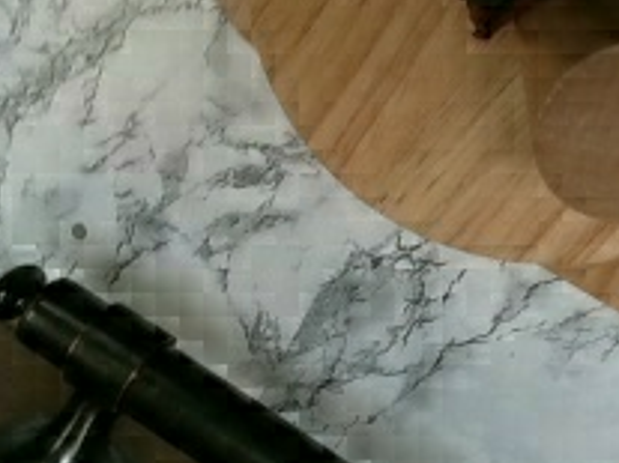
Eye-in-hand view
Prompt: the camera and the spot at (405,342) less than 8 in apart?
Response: no

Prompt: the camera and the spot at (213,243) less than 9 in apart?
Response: no

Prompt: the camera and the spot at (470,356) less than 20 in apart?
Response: yes

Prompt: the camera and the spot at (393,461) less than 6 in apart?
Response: no

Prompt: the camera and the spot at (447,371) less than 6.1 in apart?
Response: no

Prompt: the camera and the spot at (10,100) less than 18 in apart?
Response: yes

